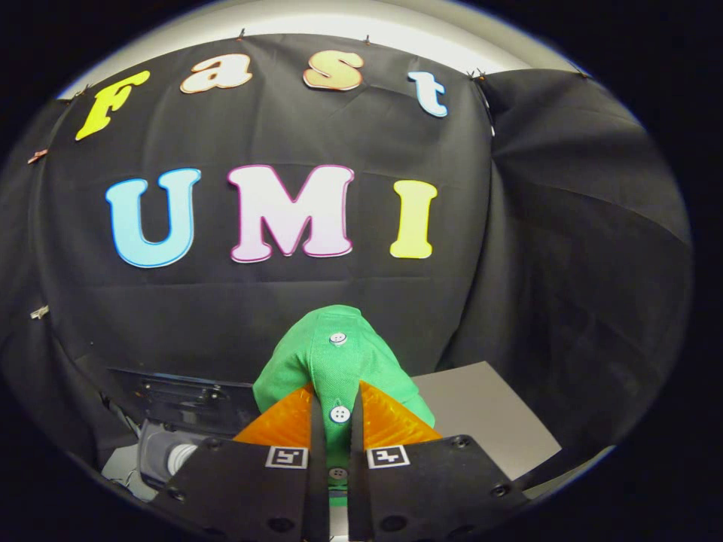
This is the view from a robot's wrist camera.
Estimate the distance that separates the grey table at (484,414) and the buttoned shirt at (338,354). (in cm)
Approximately 34.0 cm
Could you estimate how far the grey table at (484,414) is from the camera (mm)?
Approximately 292 mm
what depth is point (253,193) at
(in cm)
Approximately 59.9 cm
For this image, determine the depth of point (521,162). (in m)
Approximately 0.671 m
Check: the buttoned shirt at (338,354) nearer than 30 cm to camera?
Yes
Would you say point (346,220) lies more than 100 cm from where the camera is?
No
